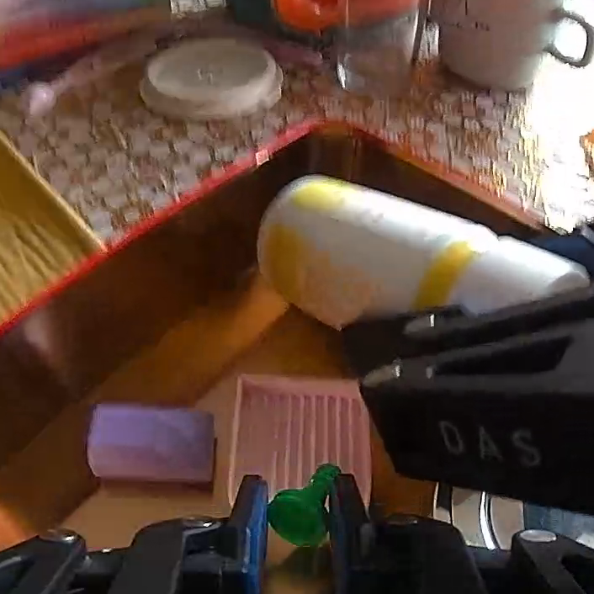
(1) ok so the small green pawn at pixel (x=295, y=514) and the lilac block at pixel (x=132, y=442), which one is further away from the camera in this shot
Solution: The lilac block
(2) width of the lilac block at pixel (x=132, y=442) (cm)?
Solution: 2.3cm
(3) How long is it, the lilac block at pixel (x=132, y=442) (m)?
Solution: 0.038m
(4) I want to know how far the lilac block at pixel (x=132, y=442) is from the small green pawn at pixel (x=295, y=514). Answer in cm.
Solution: 6.5cm
